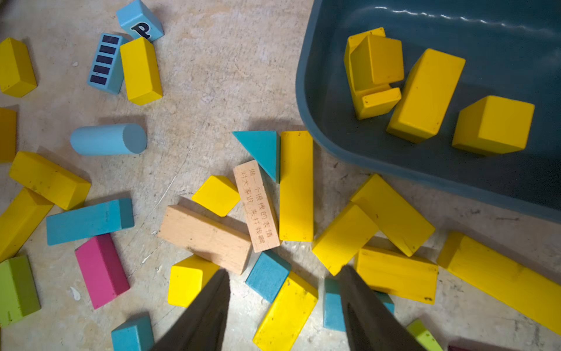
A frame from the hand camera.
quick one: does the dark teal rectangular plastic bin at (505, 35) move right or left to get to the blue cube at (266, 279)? Left
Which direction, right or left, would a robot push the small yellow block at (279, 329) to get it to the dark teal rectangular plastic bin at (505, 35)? Right
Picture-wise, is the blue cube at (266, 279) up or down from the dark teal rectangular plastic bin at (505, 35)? Down
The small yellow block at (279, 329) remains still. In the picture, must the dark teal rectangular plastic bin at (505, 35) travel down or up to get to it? Down
